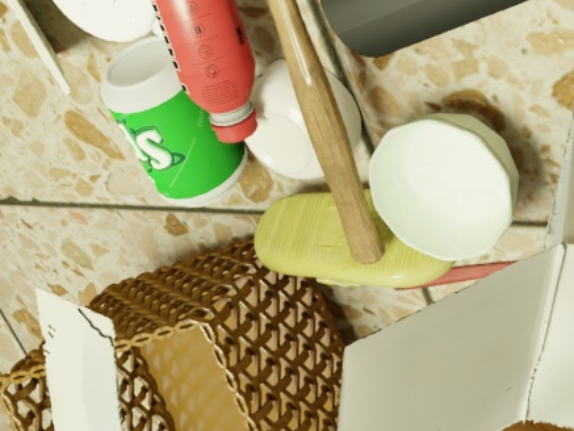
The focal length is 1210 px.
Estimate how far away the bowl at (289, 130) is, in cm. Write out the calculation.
Edges: (283, 59), (283, 177)
True span across the line of sight: about 9.9 cm
Apparent span = 177 - 59 = 118 px
Depth = focal length * true span / apparent span = 1210 * 9.9 / 118 = 101.5 cm
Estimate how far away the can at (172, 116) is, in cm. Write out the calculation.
Edges: (114, 57), (221, 196)
True span across the line of sight: about 15.1 cm
Apparent span = sqrt((221 - 114)^2 + (196 - 57)^2) = 175 px
Depth = focal length * true span / apparent span = 1210 * 15.1 / 175 = 104.4 cm
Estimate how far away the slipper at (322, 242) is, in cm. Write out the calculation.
Edges: (258, 223), (450, 264)
True span across the line of sight: about 16.6 cm
Apparent span = sqrt((450 - 258)^2 + (264 - 223)^2) = 196 px
Depth = focal length * true span / apparent span = 1210 * 16.6 / 196 = 102.5 cm
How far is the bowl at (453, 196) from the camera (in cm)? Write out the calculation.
Edges: (368, 178), (519, 178)
True span across the line of sight: about 11.6 cm
Apparent span = 519 - 368 = 151 px
Depth = focal length * true span / apparent span = 1210 * 11.6 / 151 = 93.0 cm
